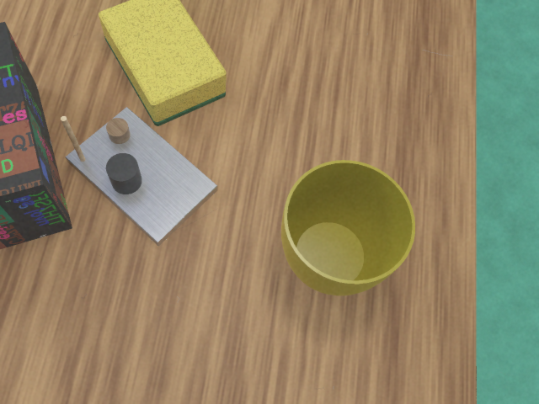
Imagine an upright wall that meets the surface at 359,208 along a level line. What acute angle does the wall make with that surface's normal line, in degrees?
74
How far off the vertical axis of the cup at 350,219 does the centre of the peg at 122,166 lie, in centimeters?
17.3
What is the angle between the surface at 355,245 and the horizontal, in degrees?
1
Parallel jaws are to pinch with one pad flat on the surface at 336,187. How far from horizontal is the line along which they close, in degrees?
8
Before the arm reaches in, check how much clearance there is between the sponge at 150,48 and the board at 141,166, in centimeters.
0.7
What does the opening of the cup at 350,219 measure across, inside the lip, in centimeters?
8.5
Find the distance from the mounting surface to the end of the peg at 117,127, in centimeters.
1.3
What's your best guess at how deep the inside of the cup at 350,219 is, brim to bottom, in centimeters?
7.6
